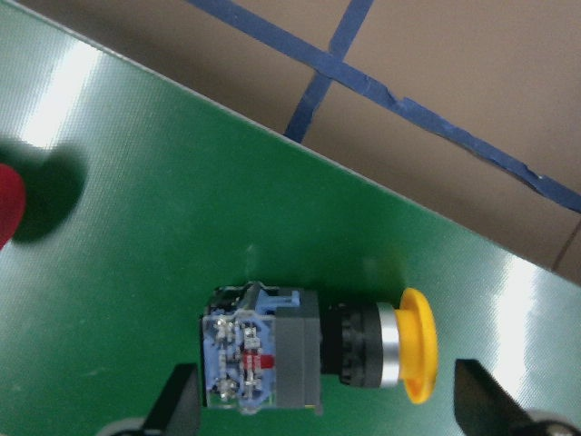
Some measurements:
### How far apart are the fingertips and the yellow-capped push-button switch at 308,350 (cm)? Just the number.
3.4

